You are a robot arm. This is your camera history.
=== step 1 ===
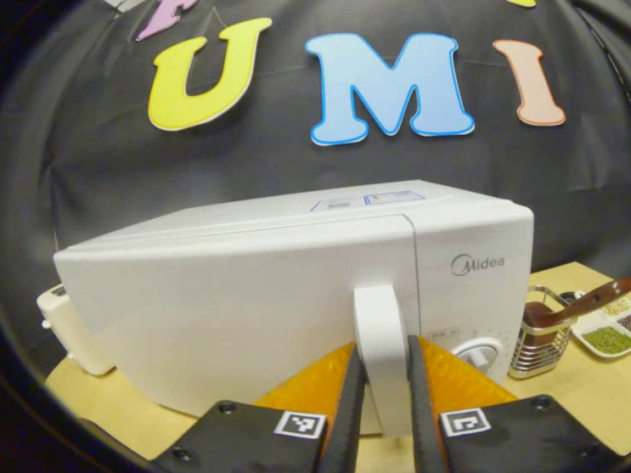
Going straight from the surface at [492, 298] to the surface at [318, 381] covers 114 millimeters.
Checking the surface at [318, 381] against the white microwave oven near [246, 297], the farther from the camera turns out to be the white microwave oven near [246, 297].
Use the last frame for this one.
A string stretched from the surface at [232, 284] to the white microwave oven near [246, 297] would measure 12 millimeters.
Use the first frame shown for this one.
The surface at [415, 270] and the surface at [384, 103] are 498 millimeters apart.
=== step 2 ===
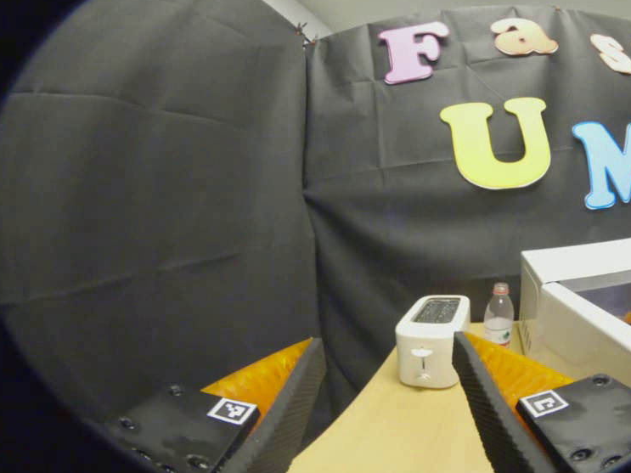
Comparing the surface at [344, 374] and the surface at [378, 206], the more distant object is the surface at [344, 374].
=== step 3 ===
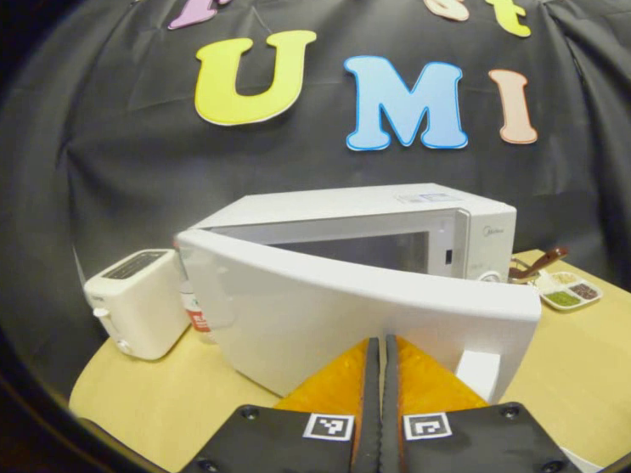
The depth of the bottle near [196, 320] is 466 millimeters.
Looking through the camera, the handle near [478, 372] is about 106 millimeters away.
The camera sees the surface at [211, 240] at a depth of 258 millimeters.
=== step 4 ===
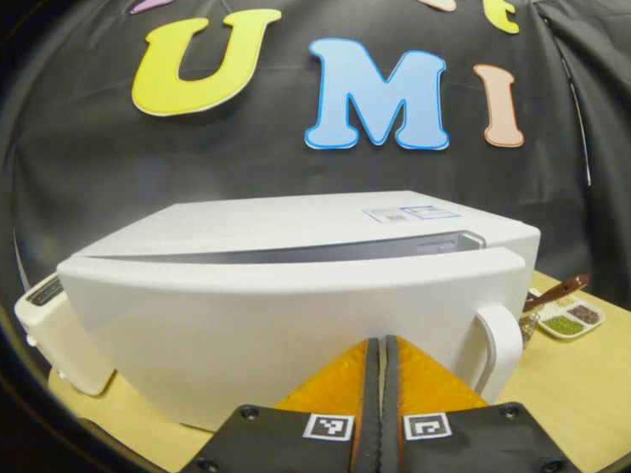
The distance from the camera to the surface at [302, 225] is 246 millimeters.
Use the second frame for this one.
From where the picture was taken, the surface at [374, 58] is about 857 millimeters away.
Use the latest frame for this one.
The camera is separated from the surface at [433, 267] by 142 millimeters.
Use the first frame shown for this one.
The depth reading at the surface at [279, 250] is 143 millimeters.
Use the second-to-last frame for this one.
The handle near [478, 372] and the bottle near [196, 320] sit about 488 millimeters from each other.
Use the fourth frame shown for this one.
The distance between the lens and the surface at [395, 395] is 86 millimeters.
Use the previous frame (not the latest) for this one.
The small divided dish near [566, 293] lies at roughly 406 millimeters from the camera.
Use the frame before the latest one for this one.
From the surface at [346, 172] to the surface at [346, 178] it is 18 millimeters.
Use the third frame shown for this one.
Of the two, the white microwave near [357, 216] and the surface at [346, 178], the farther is the surface at [346, 178].
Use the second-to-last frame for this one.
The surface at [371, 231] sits 326 millimeters from the camera.
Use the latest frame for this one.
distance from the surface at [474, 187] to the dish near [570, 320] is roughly 459 millimeters
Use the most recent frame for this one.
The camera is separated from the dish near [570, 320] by 332 millimeters.
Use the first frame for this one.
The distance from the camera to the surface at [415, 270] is 135 millimeters.
